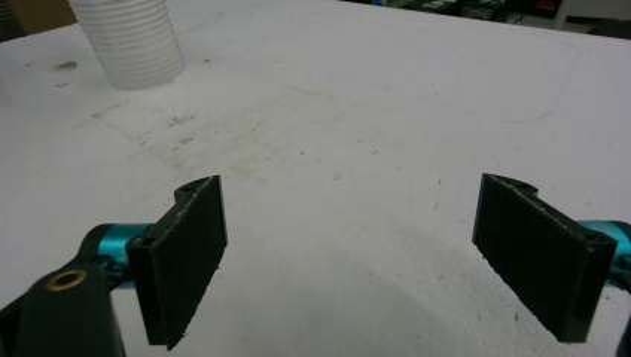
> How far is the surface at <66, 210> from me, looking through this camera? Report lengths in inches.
7.0 inches.
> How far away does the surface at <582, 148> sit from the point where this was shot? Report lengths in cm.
18.6 centimetres.
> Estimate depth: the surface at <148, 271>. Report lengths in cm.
6.2 centimetres.
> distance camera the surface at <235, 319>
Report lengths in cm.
12.5 centimetres.
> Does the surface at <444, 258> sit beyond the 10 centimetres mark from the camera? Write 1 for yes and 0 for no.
1
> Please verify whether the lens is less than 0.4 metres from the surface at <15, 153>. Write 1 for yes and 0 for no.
1
